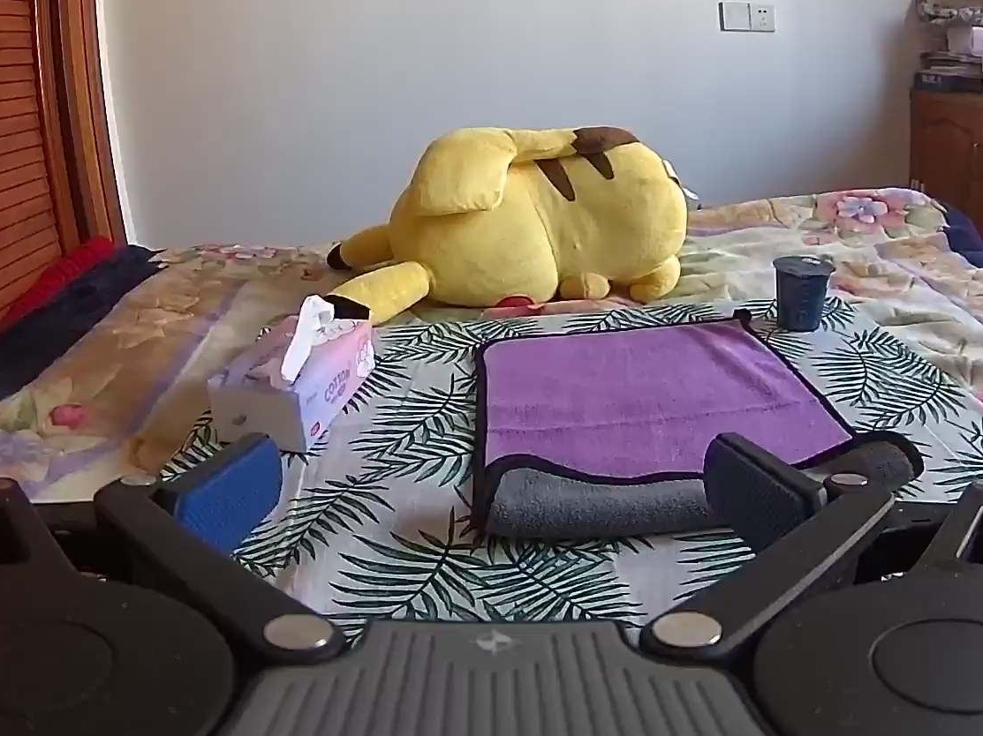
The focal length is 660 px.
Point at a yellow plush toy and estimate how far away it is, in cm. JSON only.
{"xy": [545, 223], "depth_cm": 80.6}
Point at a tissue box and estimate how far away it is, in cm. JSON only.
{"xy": [298, 382], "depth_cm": 47.1}
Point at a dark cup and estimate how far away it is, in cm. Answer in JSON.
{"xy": [801, 294], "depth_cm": 61.8}
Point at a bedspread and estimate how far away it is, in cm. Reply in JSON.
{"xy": [978, 347], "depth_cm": 58.9}
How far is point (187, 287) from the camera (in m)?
0.84
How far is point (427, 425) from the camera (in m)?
0.51
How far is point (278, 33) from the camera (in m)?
1.67
